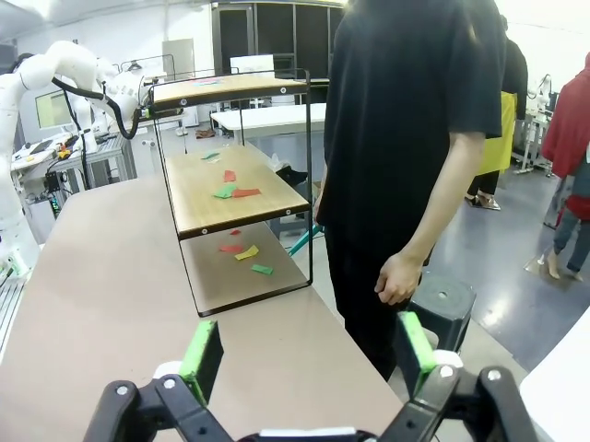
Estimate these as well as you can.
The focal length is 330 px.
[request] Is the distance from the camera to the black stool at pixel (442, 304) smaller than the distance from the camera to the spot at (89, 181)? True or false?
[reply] True.
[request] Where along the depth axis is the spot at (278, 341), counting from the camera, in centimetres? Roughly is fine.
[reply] 48 cm.
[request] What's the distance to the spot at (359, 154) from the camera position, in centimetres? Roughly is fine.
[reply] 66 cm.
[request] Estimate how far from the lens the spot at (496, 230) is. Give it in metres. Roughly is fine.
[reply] 2.32 m.
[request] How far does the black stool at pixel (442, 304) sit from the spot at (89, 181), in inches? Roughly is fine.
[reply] 96 in.
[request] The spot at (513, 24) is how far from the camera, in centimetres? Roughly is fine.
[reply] 375 cm.
